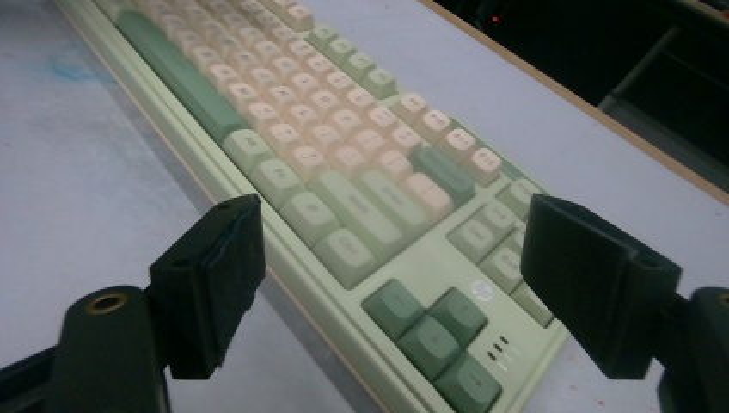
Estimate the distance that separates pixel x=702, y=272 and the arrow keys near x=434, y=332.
25.6 cm
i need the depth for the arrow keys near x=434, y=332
13.7 cm
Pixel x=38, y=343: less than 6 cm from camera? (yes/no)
no
